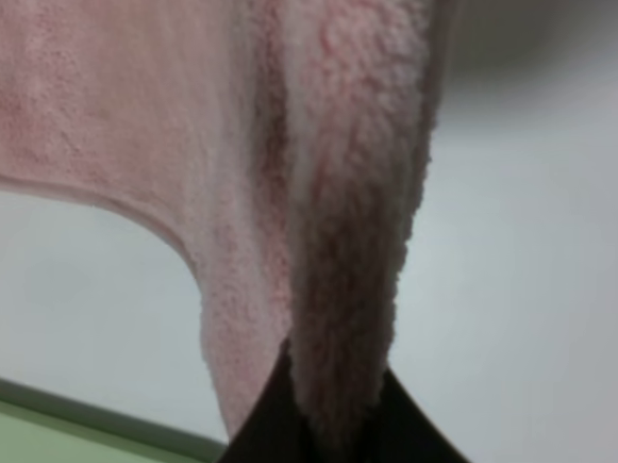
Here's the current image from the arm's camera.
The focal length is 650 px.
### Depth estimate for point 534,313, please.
Roughly 9.2 inches.

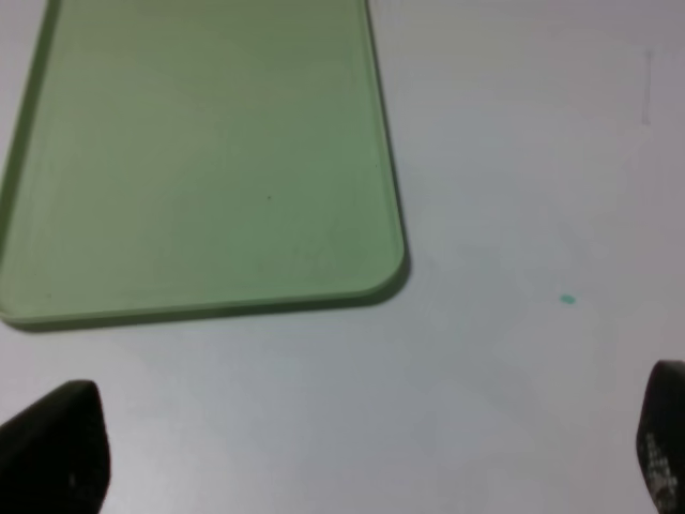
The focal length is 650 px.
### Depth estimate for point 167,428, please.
Roughly 14.2 inches.

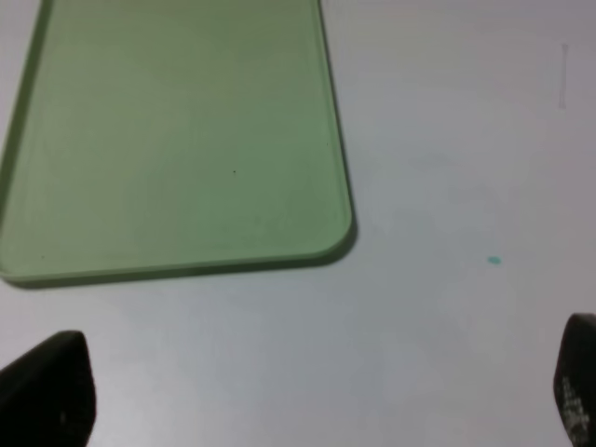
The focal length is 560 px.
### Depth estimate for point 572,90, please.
Roughly 19.4 inches.

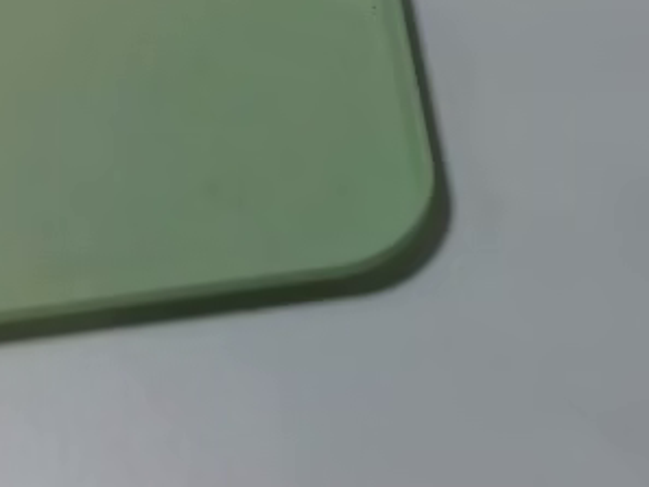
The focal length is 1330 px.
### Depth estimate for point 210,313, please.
Roughly 15.7 inches.

